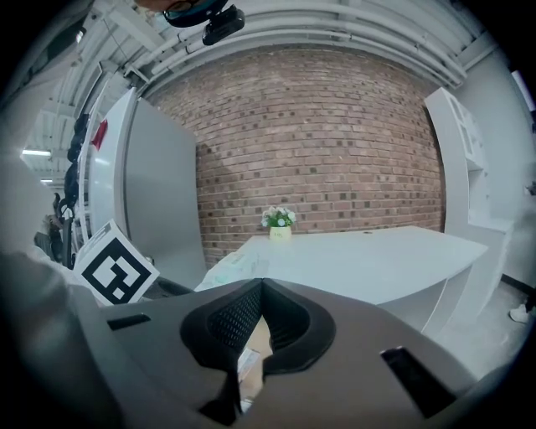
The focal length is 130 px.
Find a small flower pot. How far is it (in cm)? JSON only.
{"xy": [278, 233], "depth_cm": 67.0}
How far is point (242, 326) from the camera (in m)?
0.073
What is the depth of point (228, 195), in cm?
83.5
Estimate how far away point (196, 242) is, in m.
0.772
